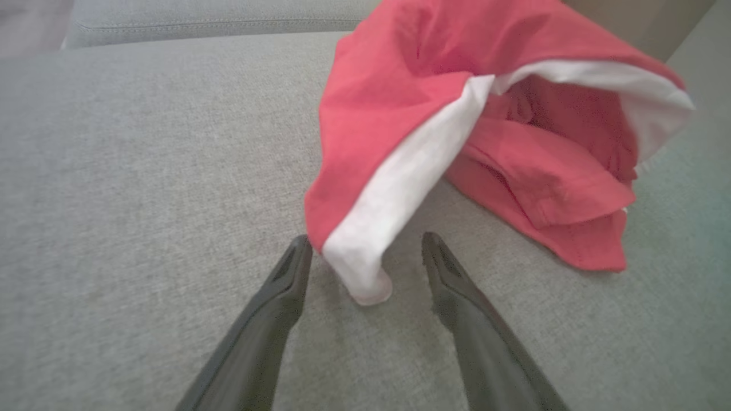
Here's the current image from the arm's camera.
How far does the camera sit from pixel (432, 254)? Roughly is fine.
Pixel (432, 254) lies at roughly 9 centimetres from the camera.
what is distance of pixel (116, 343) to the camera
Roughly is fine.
Pixel (116, 343) lies at roughly 8 centimetres from the camera.
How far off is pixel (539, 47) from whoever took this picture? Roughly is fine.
The estimated depth of pixel (539, 47) from the camera is 10 centimetres.
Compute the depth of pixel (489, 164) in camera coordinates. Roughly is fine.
Pixel (489, 164) sits 13 centimetres from the camera.
